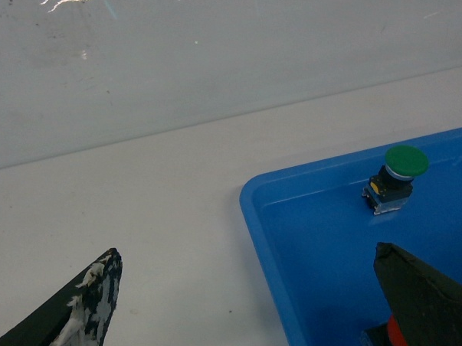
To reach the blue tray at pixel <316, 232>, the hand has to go right.
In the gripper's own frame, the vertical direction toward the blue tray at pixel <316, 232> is down.
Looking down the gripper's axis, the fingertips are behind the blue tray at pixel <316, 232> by 18.9 centimeters.
